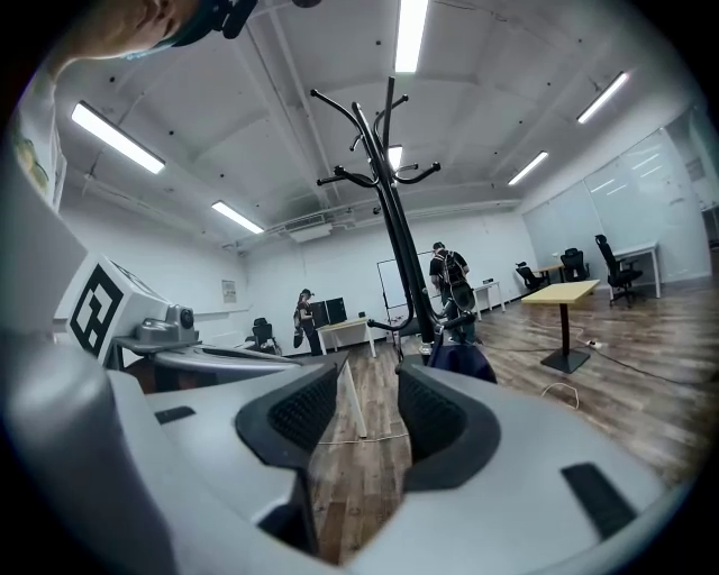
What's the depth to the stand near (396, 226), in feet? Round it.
1 ft

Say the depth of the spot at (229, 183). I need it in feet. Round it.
7 ft

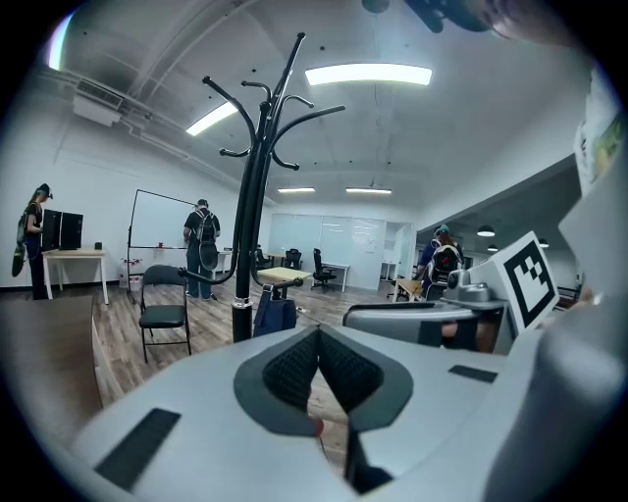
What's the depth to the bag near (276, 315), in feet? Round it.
1 ft

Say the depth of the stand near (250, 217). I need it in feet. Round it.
1 ft

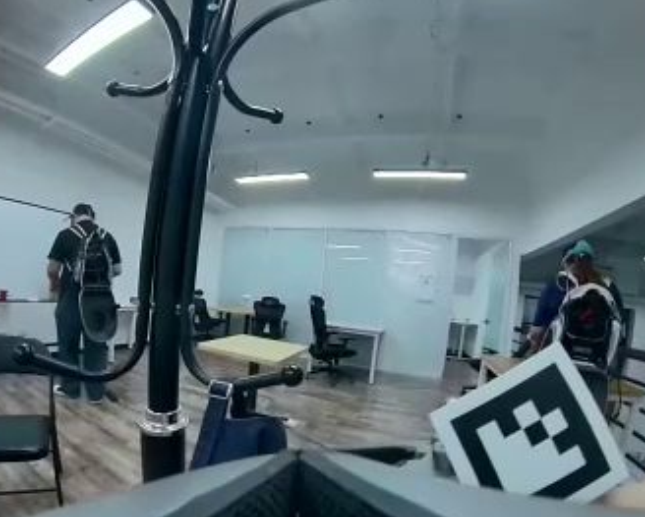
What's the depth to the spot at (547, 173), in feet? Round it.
12 ft

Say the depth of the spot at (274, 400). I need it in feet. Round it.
9 ft

